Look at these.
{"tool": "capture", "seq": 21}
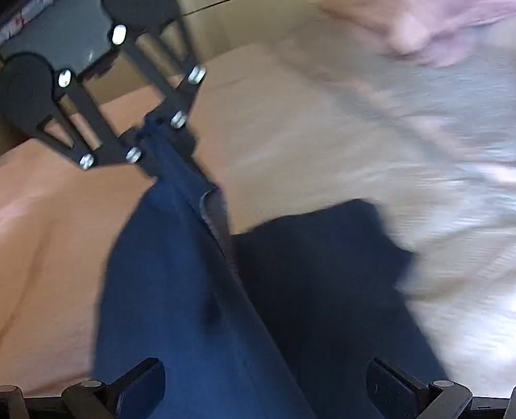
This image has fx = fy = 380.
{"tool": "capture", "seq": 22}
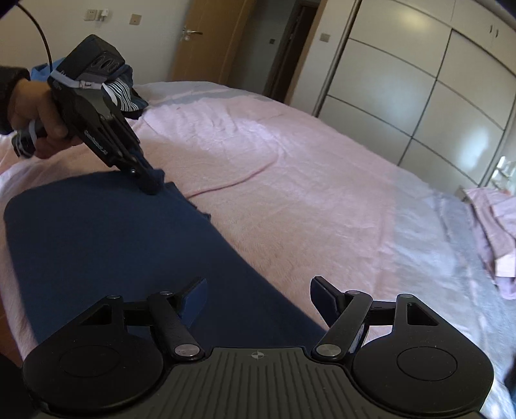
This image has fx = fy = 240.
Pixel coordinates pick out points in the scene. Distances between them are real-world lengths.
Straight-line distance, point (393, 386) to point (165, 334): 65mm.
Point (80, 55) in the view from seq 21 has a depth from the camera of 164mm.
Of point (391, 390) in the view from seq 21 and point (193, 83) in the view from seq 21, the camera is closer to point (391, 390) in the view from seq 21.
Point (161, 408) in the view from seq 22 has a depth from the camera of 36mm.
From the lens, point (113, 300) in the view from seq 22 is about 80mm away.
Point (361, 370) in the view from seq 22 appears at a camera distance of 47mm.
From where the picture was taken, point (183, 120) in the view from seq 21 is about 172mm away.
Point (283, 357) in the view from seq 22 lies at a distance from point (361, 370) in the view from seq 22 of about 21mm.
